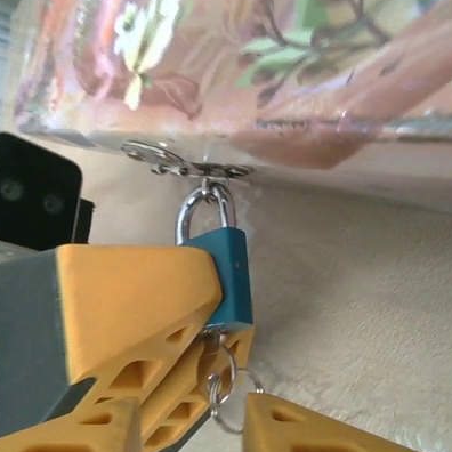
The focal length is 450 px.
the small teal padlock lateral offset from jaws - 0.7 cm right
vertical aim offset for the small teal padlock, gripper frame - 2.7 cm up
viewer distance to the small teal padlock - 10.8 cm
